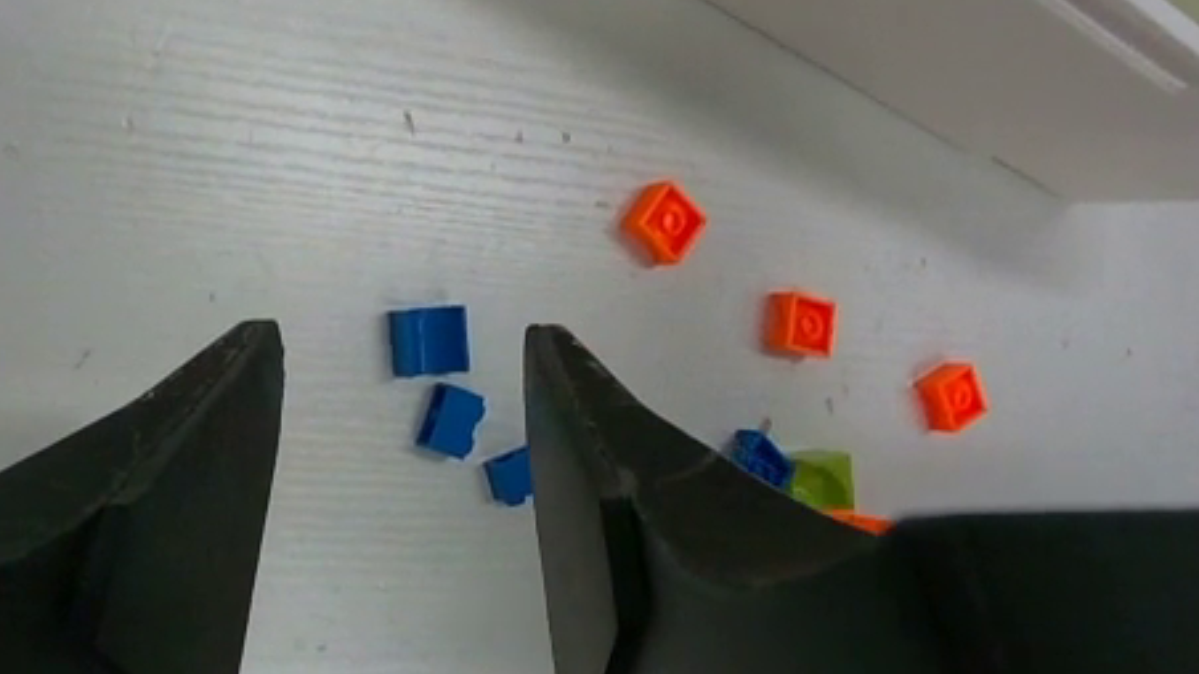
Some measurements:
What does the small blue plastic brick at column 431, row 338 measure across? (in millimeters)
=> about 18 millimeters
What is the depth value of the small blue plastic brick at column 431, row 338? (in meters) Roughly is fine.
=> about 0.24 meters
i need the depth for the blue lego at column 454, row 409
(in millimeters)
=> about 242 millimeters
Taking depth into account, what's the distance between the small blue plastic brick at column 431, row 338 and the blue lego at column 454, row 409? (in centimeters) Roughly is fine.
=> about 2 centimeters
